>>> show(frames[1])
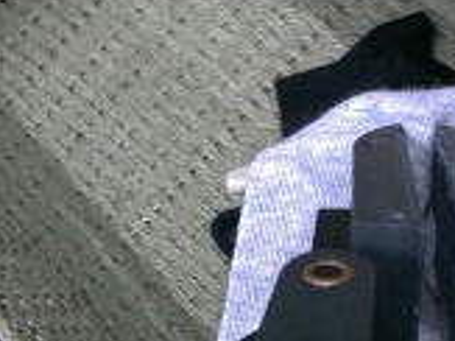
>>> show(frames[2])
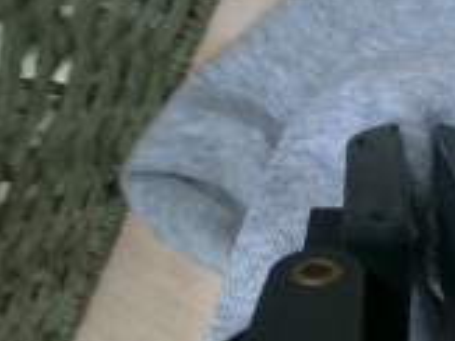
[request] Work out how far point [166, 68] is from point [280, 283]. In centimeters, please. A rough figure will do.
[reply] Approximately 10 cm.
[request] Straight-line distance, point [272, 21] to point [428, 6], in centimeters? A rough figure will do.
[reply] Approximately 4 cm.
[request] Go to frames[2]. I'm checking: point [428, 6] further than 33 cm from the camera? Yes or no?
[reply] No.
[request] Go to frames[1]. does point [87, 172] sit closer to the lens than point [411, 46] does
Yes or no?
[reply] No.
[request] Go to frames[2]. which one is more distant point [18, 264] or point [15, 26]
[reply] Point [18, 264].
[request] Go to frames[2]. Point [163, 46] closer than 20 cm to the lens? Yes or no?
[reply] Yes.
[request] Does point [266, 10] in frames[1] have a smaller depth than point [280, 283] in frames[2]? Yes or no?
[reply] No.
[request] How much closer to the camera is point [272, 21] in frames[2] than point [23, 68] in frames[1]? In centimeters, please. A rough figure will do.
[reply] 25 cm.
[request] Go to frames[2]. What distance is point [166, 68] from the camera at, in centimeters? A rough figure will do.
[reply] Approximately 16 cm.
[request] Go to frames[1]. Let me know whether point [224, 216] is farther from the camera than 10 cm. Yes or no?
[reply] Yes.
